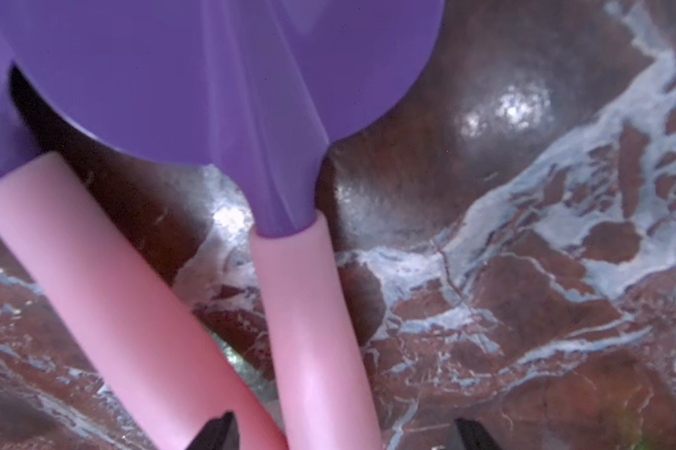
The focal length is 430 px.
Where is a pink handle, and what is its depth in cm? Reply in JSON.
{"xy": [317, 338], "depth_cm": 9.4}
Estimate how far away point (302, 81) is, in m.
0.081
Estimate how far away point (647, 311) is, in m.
0.113
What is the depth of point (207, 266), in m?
0.110
